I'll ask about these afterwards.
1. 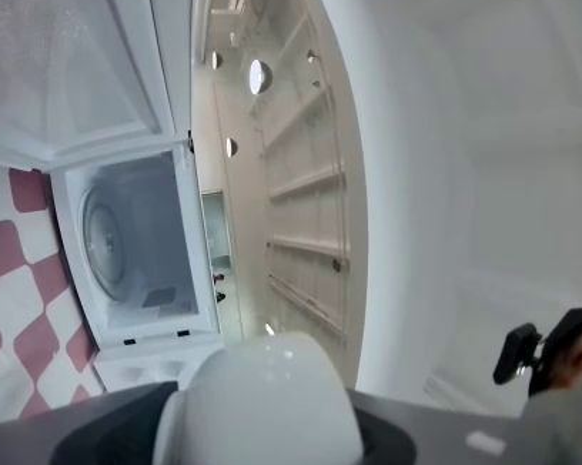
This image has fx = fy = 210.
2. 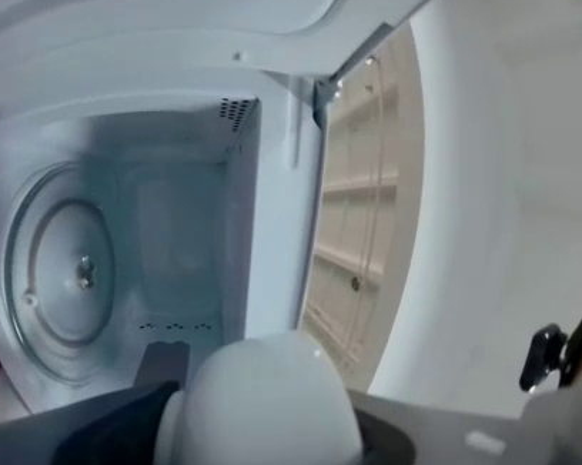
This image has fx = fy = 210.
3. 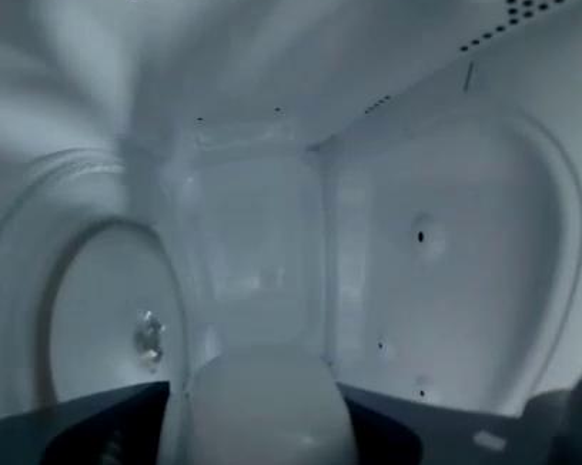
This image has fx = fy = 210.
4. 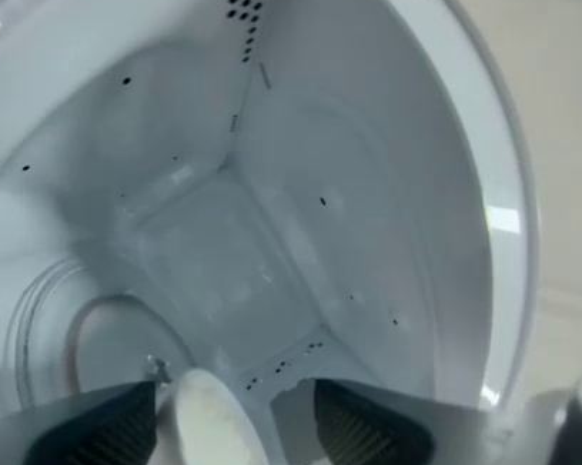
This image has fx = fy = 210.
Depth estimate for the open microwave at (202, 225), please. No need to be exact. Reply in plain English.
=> The camera is separated from the open microwave at (202, 225) by 26cm.
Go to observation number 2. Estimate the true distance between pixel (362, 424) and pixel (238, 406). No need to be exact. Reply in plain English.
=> The distance of pixel (362, 424) from pixel (238, 406) is about 5cm.
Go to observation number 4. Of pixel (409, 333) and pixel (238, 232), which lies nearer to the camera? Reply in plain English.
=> The nearer to the camera, of pixel (409, 333) and pixel (238, 232), is pixel (409, 333).
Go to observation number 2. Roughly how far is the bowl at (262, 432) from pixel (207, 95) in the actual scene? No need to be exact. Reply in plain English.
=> Going straight from the bowl at (262, 432) to pixel (207, 95) covers 15cm.
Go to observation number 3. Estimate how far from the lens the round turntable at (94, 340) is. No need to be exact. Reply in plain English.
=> The z-distance from the camera to the round turntable at (94, 340) is 6cm.
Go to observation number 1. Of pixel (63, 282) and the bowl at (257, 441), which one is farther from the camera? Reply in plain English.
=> Between the bowl at (257, 441) and pixel (63, 282), the object deeper in the scene is pixel (63, 282).
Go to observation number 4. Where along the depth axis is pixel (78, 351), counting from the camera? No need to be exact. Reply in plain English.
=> Looking through the camera, pixel (78, 351) is about 7cm away.
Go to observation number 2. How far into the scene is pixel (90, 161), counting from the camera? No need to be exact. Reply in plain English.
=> The scene depth at pixel (90, 161) is 18cm.
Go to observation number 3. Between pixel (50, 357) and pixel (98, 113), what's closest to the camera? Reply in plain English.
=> Comparing how far pixel (50, 357) and pixel (98, 113) are from the camera, the nearer is pixel (50, 357).
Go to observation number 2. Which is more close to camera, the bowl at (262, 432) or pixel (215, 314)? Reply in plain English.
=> Looking at the bowl at (262, 432) and pixel (215, 314), what sits nearer the lens is the bowl at (262, 432).
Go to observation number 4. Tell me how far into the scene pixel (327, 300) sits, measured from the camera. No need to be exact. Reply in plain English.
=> The distance from the camera to pixel (327, 300) comes out to 27cm.
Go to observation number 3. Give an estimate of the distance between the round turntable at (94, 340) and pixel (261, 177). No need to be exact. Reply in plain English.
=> The vector from the round turntable at (94, 340) to pixel (261, 177) has a length of 21cm.
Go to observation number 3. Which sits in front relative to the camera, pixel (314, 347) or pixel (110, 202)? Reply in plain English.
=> Between pixel (314, 347) and pixel (110, 202), the one closer to the camera is pixel (110, 202).
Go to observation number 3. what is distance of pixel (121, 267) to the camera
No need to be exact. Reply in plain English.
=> Seen from the camera, pixel (121, 267) lies at a depth of 10cm.
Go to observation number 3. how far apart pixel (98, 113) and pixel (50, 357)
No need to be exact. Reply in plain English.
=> Pixel (98, 113) and pixel (50, 357) sit about 12cm from each other.
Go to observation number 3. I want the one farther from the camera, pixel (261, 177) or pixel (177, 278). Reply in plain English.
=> Of the two, pixel (261, 177) and pixel (177, 278), the farther is pixel (261, 177).
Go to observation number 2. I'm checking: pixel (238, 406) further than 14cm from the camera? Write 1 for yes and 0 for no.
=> 0
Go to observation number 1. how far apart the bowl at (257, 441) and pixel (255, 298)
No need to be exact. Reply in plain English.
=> The straight-line distance between the bowl at (257, 441) and pixel (255, 298) is 597cm.
